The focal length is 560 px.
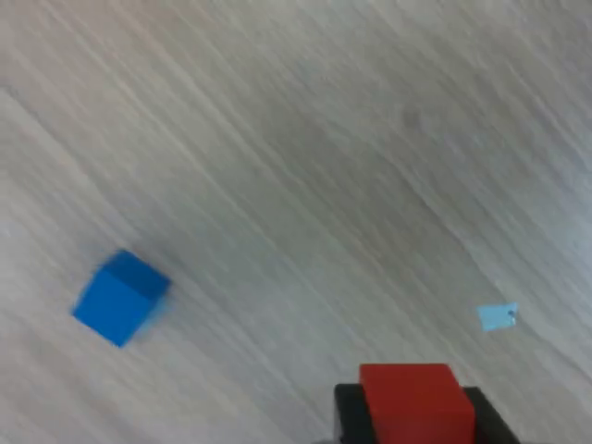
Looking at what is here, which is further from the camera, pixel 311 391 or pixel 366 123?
pixel 311 391

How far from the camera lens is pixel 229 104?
225mm

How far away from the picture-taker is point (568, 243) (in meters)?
0.22

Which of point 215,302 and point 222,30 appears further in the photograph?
point 215,302

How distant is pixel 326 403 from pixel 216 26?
0.17 metres

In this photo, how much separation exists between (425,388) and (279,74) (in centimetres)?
13.3

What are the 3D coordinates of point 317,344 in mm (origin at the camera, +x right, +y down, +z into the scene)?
(10, 53, 247)

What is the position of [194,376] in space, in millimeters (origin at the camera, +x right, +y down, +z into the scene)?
(-46, 69, 258)

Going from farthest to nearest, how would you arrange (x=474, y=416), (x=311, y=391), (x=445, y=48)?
(x=311, y=391) > (x=445, y=48) > (x=474, y=416)

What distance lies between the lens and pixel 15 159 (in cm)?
24.0

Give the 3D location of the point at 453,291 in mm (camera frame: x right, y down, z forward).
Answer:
(65, 28, 234)

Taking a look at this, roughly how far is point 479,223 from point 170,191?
0.415 feet

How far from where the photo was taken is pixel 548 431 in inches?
9.68

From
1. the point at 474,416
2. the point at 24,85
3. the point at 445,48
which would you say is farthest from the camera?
the point at 24,85

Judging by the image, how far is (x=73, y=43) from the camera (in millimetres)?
225

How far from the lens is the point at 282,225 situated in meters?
0.23

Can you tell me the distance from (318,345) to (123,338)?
0.268 feet

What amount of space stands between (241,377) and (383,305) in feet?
0.24

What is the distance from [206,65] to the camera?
0.22 m

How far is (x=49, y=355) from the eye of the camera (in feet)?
0.86

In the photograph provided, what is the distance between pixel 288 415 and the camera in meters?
0.26

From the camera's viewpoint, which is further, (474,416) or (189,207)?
(189,207)

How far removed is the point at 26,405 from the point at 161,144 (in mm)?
145
